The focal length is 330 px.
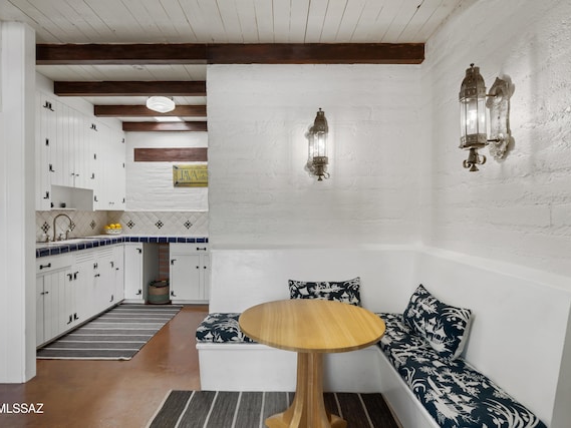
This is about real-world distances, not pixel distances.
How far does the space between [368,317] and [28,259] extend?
256 centimetres

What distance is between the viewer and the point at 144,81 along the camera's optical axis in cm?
364

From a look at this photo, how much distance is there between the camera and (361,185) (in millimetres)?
2976

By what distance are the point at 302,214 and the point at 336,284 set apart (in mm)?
686

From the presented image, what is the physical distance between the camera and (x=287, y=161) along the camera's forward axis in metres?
2.96

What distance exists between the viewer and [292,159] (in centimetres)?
296

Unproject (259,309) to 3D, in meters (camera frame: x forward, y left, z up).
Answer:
(2.01, 0.16, -0.58)

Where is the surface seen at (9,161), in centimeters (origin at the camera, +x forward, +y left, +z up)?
(248, 210, 40)

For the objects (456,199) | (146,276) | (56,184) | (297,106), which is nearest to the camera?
(456,199)

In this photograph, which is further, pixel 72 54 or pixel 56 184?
pixel 56 184

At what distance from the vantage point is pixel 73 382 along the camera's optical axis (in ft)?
8.27

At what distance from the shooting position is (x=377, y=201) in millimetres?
2984

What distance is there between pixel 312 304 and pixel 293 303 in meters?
0.12

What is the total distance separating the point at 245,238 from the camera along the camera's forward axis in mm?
2962

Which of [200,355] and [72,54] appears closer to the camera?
[200,355]

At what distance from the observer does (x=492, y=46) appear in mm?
2019

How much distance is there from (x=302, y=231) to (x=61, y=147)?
2.99 m

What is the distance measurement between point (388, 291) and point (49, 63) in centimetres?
346

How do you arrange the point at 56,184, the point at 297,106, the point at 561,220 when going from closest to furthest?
the point at 561,220 < the point at 297,106 < the point at 56,184

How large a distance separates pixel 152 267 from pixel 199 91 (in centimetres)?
281

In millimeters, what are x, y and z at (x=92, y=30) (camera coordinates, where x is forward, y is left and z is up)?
(2572, 1511, 1438)

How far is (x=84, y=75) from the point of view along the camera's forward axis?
348cm

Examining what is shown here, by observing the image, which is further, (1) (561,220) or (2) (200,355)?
(2) (200,355)
